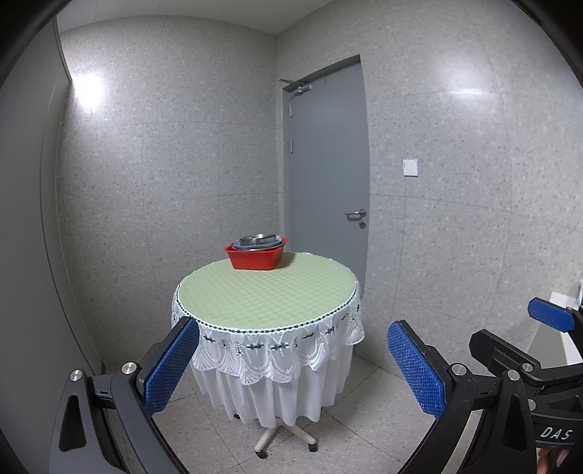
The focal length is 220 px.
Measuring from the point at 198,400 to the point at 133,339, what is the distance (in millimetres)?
729

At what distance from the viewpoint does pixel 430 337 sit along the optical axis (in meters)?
1.161

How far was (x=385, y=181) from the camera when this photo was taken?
125.6 centimetres

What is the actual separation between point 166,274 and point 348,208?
1.393 meters

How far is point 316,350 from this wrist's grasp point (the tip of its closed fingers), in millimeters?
446

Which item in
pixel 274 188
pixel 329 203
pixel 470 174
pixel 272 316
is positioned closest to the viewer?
pixel 272 316

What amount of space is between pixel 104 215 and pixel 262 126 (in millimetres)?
1453

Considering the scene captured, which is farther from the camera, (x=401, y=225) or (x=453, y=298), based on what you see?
(x=401, y=225)

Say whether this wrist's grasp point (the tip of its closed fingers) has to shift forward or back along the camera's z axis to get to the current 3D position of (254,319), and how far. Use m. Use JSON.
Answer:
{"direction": "forward", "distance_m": 0.385}

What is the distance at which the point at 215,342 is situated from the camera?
47.8 centimetres

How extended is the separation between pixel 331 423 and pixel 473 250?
121.7 centimetres

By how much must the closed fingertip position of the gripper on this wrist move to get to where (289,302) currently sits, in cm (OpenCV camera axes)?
(-0.9, 10.2, 46.3)

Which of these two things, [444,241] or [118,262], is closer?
[444,241]

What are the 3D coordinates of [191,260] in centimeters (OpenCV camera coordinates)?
(-76.5, 7.3, 162.0)

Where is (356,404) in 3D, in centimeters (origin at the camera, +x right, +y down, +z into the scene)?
(39.3, 94.5, 114.6)

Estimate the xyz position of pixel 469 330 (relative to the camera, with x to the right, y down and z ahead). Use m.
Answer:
(1.005, 0.453, 0.957)

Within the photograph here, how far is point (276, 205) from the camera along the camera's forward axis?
2.066 meters

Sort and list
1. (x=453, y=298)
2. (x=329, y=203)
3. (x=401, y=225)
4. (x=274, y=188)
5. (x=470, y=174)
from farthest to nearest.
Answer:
(x=274, y=188)
(x=329, y=203)
(x=401, y=225)
(x=453, y=298)
(x=470, y=174)

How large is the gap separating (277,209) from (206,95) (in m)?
1.203

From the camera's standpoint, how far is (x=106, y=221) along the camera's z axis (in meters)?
1.135

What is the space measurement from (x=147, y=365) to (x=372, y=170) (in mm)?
1465

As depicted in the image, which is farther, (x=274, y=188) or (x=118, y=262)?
(x=274, y=188)

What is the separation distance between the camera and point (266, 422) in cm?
55.5

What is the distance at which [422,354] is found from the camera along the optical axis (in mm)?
74

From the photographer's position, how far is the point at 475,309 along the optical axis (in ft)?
3.026

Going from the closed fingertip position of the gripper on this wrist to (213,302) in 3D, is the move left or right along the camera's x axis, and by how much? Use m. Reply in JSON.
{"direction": "left", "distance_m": 0.216}

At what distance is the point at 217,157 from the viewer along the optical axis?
5.220 feet
